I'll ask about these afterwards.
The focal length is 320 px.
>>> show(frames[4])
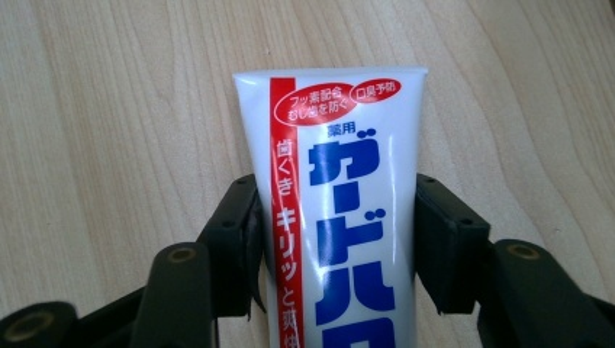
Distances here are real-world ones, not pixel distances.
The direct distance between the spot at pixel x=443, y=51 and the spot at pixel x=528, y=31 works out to 33 mm.
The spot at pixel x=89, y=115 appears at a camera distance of 114 mm.
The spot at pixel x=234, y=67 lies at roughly 115 mm from the camera.
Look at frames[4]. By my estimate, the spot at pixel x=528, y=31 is 116 mm from the camera.
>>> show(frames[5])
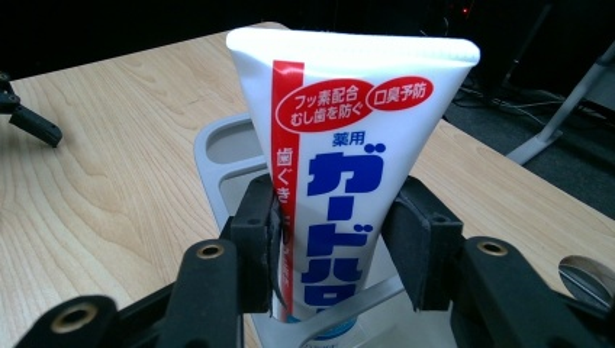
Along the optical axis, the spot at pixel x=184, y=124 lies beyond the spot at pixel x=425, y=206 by 265 mm.
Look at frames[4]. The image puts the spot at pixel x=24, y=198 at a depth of 112 mm.
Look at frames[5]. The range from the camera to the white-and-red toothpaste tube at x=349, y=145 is 73 mm.
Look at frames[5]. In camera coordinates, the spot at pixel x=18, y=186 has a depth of 272 mm.
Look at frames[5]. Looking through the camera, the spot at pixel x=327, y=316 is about 99 mm away.
